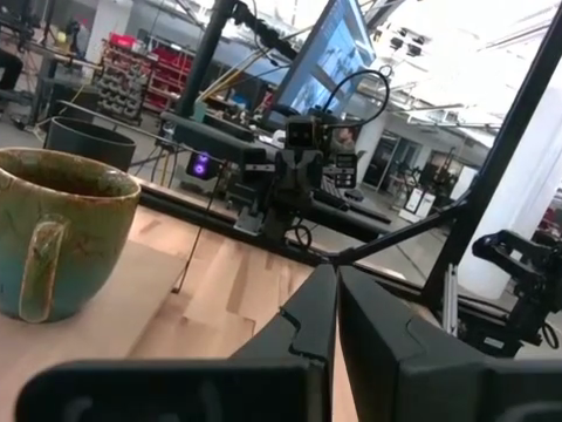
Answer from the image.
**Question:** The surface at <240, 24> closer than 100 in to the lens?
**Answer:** Yes.

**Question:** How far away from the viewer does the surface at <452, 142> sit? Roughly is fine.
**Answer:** 199 in.

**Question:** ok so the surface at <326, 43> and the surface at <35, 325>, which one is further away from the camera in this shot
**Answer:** The surface at <326, 43>.

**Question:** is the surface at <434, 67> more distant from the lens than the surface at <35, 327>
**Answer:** Yes.

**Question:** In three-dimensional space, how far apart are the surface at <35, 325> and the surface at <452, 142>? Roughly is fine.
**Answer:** 216 in.

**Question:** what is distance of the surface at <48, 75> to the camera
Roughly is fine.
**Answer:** 144 in.

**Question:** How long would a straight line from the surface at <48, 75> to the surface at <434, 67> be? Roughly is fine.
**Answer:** 171 in.

